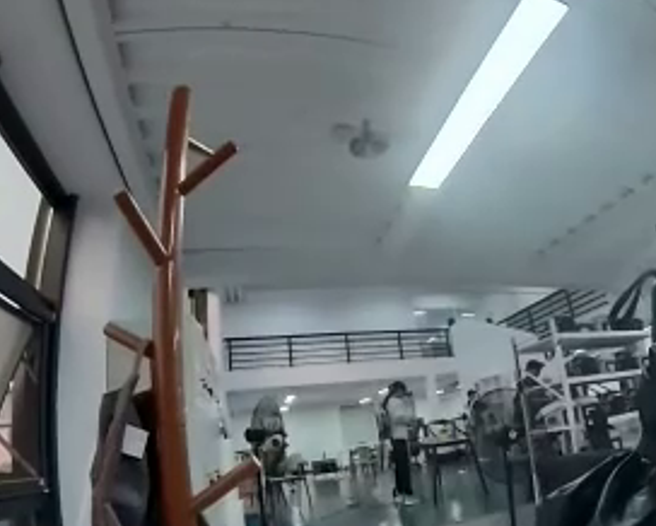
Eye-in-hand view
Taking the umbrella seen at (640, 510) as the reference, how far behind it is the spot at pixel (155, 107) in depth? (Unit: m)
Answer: 1.72 metres.
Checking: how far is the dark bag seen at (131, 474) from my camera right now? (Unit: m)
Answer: 0.32 metres.
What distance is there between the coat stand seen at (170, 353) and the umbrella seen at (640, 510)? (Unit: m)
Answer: 0.44 metres.
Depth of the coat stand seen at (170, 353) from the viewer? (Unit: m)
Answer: 0.38 metres.
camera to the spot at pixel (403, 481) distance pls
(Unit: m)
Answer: 3.38 metres.
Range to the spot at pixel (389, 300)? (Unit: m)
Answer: 4.57 metres.
